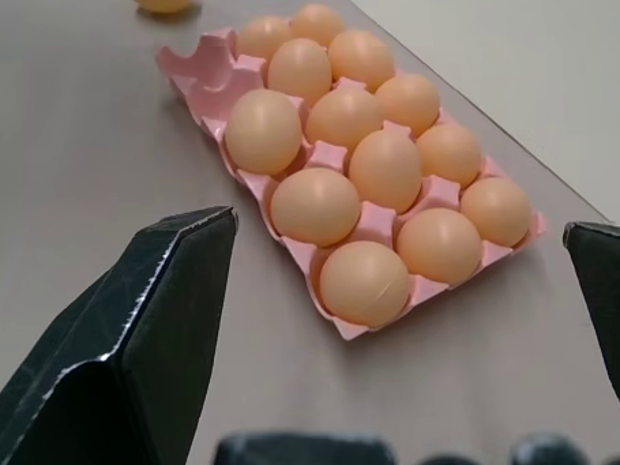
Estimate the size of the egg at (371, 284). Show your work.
Physical size ~ 4.0 cm
Opposite edges: (320, 272), (409, 294)
Size in the image = sqrt((409 - 320)**2 + (294 - 272)**2) = 92 px
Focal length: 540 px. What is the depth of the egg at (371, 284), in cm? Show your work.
Depth = focal length * physical size / size in the image = 540 * 4.0 / 92 = 23.5 cm
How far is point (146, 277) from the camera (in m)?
0.07
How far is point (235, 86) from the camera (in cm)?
32.3
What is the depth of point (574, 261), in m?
0.10
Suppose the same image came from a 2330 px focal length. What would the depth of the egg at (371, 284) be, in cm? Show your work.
Depth = focal length * physical size / size in the image = 2330 * 4.0 / 92 = 101.3 cm
